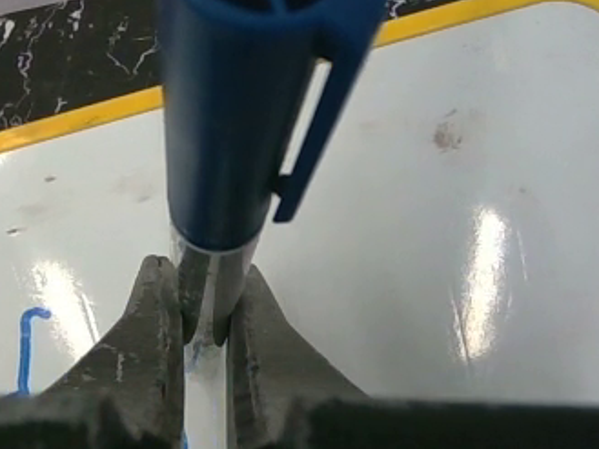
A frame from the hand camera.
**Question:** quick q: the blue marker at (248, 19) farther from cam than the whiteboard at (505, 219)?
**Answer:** nope

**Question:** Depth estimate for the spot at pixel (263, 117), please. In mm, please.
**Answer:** 57 millimetres

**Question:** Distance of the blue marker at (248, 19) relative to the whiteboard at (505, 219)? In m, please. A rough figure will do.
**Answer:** 0.15 metres

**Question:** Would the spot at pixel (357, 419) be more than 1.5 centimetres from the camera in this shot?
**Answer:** yep

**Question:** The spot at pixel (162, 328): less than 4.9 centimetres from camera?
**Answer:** nope

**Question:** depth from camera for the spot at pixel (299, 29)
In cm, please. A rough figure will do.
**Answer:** 5 centimetres

